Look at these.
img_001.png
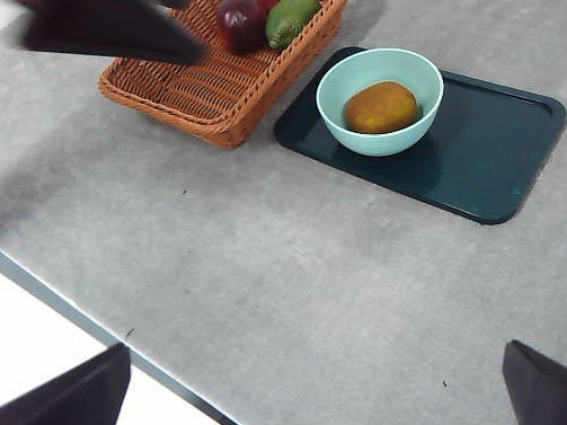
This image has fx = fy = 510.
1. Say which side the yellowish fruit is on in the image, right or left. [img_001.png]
Right
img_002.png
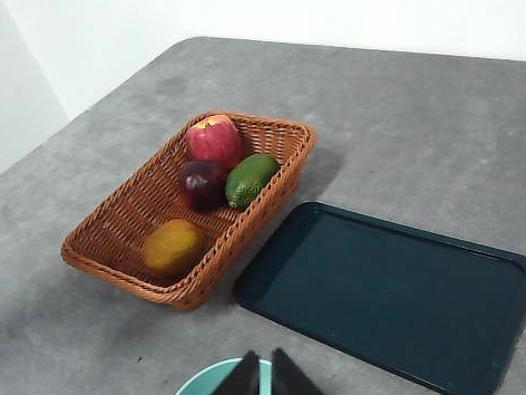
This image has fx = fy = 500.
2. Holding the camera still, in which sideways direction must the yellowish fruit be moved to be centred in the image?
Right
